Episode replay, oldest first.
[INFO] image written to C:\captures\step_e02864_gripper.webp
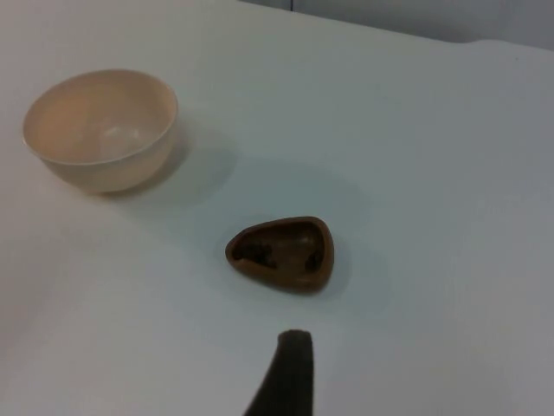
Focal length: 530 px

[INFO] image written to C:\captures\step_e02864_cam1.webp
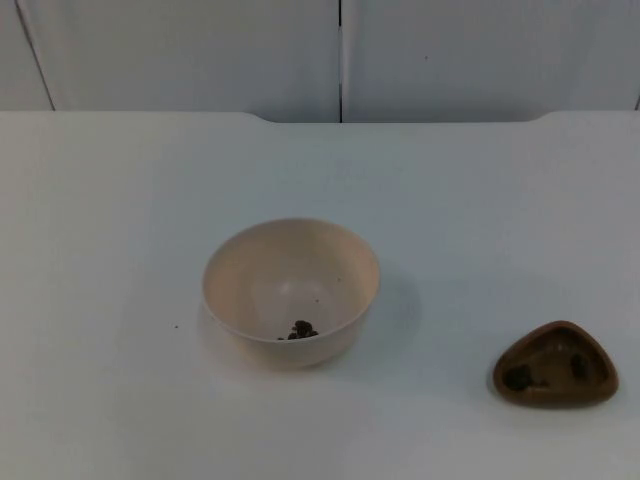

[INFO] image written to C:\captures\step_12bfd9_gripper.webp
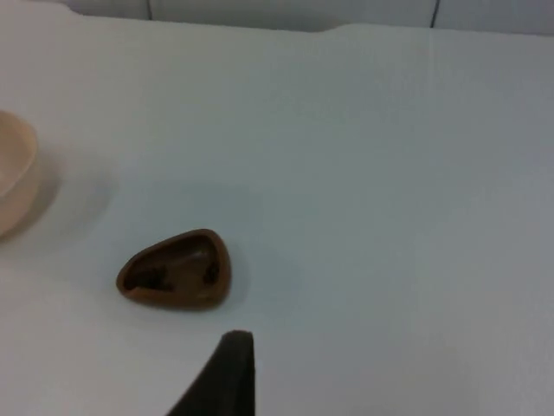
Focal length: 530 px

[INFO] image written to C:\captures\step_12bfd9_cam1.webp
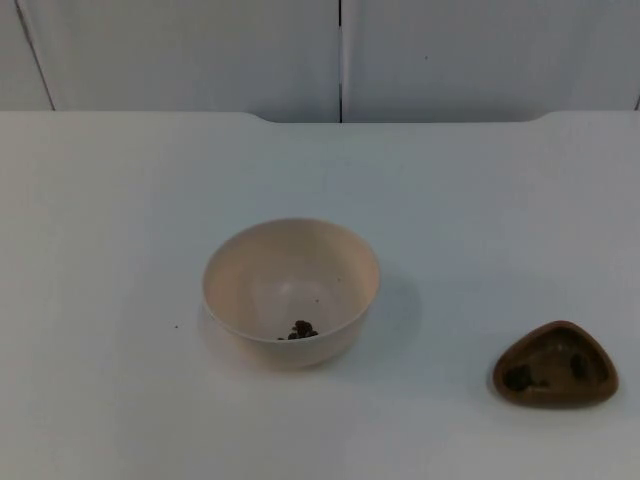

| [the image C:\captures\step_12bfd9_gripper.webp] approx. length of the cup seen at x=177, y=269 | 94 mm |
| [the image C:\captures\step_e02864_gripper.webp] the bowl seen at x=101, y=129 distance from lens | 576 mm |
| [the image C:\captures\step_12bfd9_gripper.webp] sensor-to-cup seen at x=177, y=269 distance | 463 mm |
